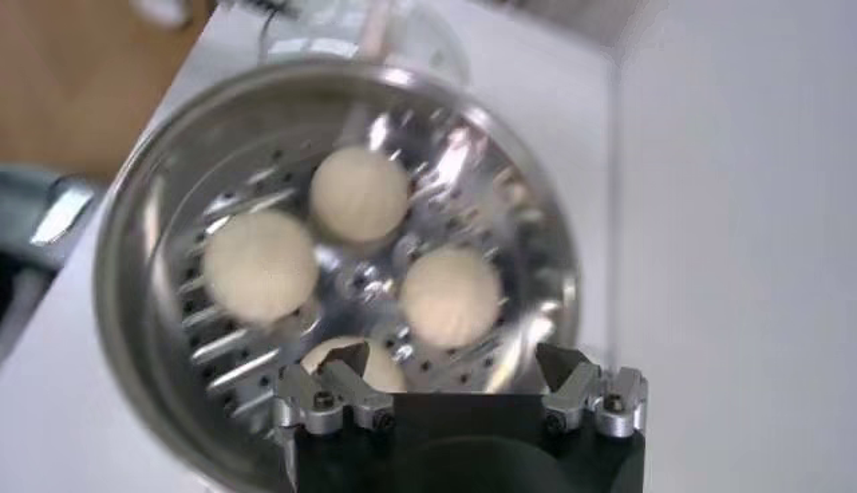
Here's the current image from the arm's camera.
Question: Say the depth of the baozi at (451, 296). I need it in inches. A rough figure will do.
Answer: 12 inches.

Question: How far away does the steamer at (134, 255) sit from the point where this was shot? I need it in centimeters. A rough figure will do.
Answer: Depth: 27 centimeters.

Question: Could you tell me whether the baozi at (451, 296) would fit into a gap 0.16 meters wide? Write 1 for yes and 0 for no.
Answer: 1

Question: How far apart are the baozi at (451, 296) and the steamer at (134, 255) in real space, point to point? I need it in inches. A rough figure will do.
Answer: About 8 inches apart.

